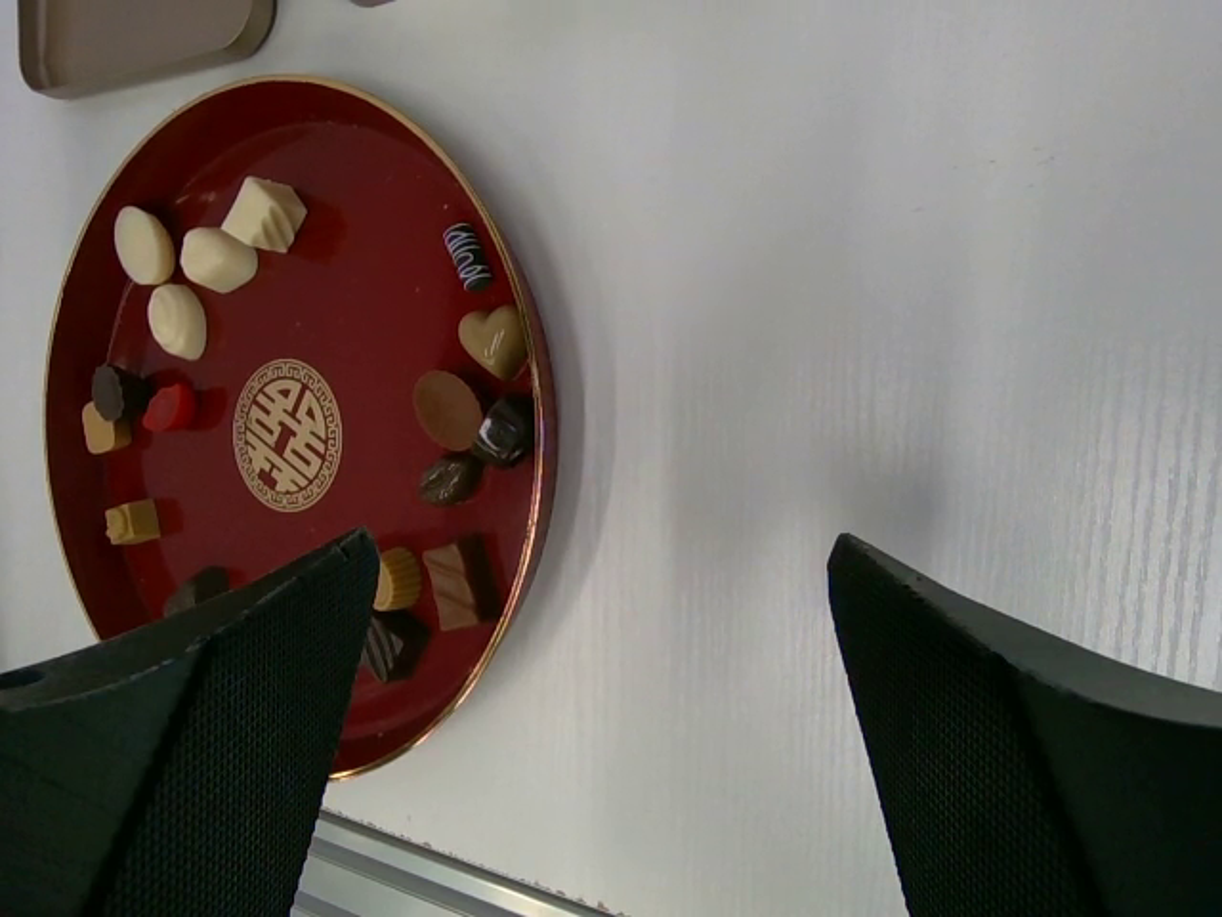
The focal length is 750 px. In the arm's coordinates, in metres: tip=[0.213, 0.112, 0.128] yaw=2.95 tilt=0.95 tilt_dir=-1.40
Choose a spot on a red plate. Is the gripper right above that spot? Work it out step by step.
Red plate: at (363, 306)
Going straight down, the gripper lands at: (759, 509)
Error right in the image ≈ -0.170 m
Error up in the image ≈ 0.081 m
Image right, in the arm's axes = (cos(yaw), sin(yaw)) = (cos(2.95), sin(2.95)) = (-0.982, 0.190)
Image up, in the arm's axes = (-sin(yaw), cos(yaw)) = (-0.190, -0.982)
Move = error right × image right + error up × image up = -0.170 × (-0.982, 0.190) + 0.081 × (-0.190, -0.982) = (0.152, -0.112) m
New position = tip + move = (0.213, 0.112) + (0.152, -0.112) = (0.365, 0.000) m
Length of the move = √(0.152² + (-0.112)²) = 0.189 m
Lined up (within 0.02 m)? 0.189 ≥ 0.02, so no
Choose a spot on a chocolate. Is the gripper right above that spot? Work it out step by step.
Chocolate: at (447, 486)
Going straight down, the gripper lands at: (759, 509)
Error right in the image ≈ -0.118 m
Error up in the image ≈ 0.006 m
Image right, in the arm's axes = (cos(yaw), sin(yaw)) = (cos(2.95), sin(2.95)) = (-0.982, 0.190)
Image up, in the arm's axes = (-sin(yaw), cos(yaw)) = (-0.190, -0.982)
Move = error right × image right + error up × image up = -0.118 × (-0.982, 0.190) + 0.006 × (-0.190, -0.982) = (0.115, -0.028) m
New position = tip + move = (0.213, 0.112) + (0.115, -0.028) = (0.328, 0.084) m
Length of the move = √(0.115² + (-0.028)²) = 0.118 m
Lined up (within 0.02 m)? 0.118 ≥ 0.02, so no
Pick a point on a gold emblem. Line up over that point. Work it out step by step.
Gold emblem: at (287, 411)
Going straight down, the gripper lands at: (759, 509)
Error right in the image ≈ -0.217 m
Error up in the image ≈ 0.037 m
Image right, in the arm's axes = (cos(yaw), sin(yaw)) = (cos(2.95), sin(2.95)) = (-0.982, 0.190)
Image up, in the arm's axes = (-sin(yaw), cos(yaw)) = (-0.190, -0.982)
Move = error right × image right + error up × image up = -0.217 × (-0.982, 0.190) + 0.037 × (-0.190, -0.982) = (0.206, -0.078) m
New position = tip + move = (0.213, 0.112) + (0.206, -0.078) = (0.419, 0.034) m
Length of the move = √(0.206² + (-0.078)²) = 0.220 m
Lined up to begin with (within 0.02 m)? 0.220 ≥ 0.02, so no
